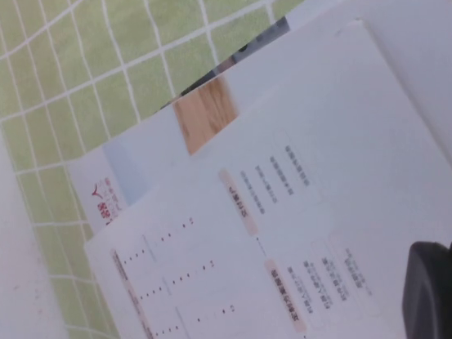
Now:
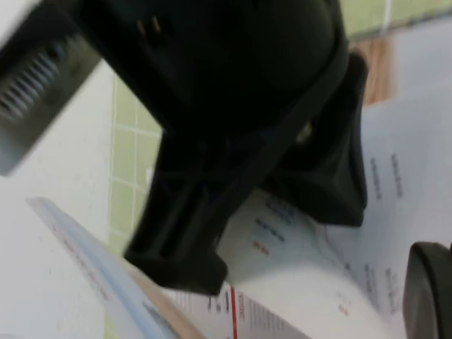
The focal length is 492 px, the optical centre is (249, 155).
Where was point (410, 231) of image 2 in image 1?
[302, 245]
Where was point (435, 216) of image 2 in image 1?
[315, 226]
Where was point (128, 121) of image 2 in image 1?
[45, 217]
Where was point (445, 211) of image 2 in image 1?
[321, 218]
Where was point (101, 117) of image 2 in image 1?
[19, 221]
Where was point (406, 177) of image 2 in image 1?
[282, 198]
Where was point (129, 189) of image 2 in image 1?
[68, 282]
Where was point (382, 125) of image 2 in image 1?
[247, 157]
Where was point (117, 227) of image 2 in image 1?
[71, 323]
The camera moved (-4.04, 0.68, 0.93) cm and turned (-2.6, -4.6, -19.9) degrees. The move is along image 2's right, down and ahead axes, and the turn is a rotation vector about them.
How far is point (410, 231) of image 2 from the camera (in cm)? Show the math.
In image 1: (302, 245)
Lens distortion: small
Without the rotation = (302, 245) rotated by (2.6, 4.6, 19.9) degrees = (311, 243)
Shift in x = 311 - 410 = -99 px
Pixels from centre = 311 - 249 = 62 px
Depth = (focal length * move right - pixels from centre * move ahead) / shift = (492 * (-4.04) - 62 * 0.93) / (-99) = (-1987.68 - 57.66) / (-99) = -2045.34 / (-99) = 20.7 cm
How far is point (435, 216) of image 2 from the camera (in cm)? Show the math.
In image 1: (315, 226)
Lens distortion: small
Without the rotation = (315, 226) rotated by (2.6, 4.6, 19.9) degrees = (330, 230)
Shift in x = 330 - 435 = -105 px
Pixels from centre = 330 - 249 = 81 px
Depth = (focal length * move right - pixels from centre * move ahead) / shift = (492 * (-4.04) - 81 * 0.93) / (-105) = (-1987.68 - 75.33) / (-105) = -2063.01 / (-105) = 19.6 cm
